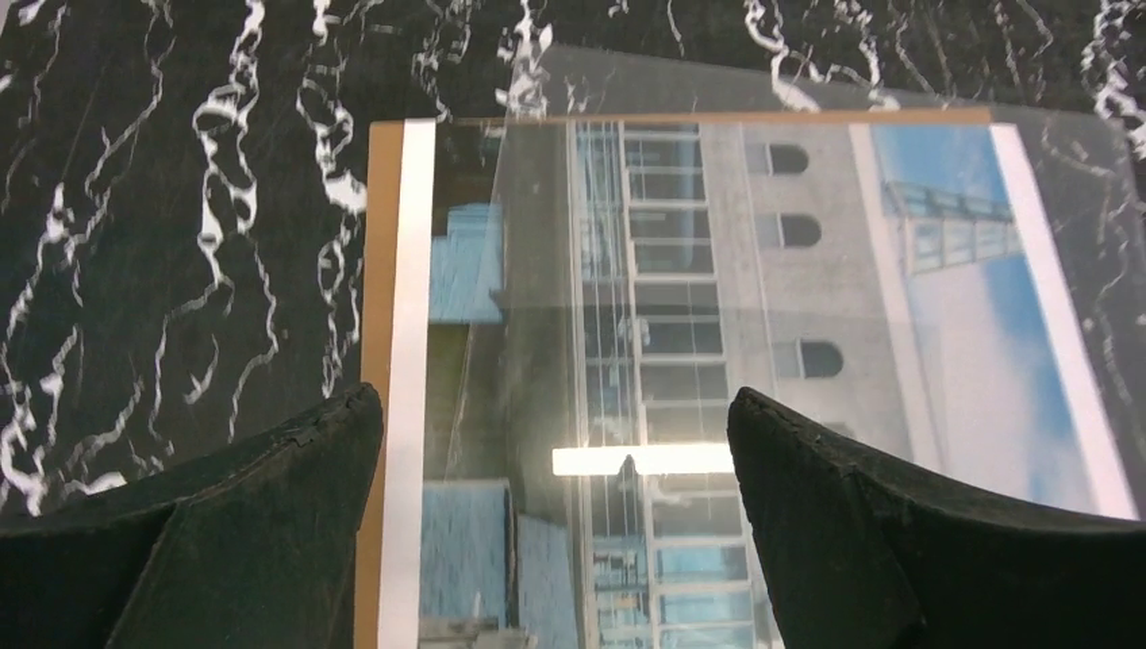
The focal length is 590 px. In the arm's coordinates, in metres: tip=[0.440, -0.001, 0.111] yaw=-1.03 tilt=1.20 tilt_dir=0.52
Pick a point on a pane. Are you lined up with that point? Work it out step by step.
Pane: pixel (685, 564)
Where the gripper would land, going straight down: (545, 444)
Error right in the image ≈ 0.053 m
Error up in the image ≈ -0.045 m
Image right, in the arm's axes = (cos(yaw), sin(yaw)) = (cos(-1.03), sin(-1.03)) = (0.515, -0.857)
Image up, in the arm's axes = (-sin(yaw), cos(yaw)) = (0.857, 0.515)
Move = error right * image right + error up * image up = 0.053 * (0.515, -0.857) + (-0.045) * (0.857, 0.515) = (-0.011, -0.069) m
Goal = tip + move = (0.440, -0.001) + (-0.011, -0.069) = (0.429, -0.070) m
Distance to move = sqrt((-0.011)^2 + (-0.069)^2) = 0.070 m
Lined up (within 0.02 m)? 0.070 >= 0.02, so no
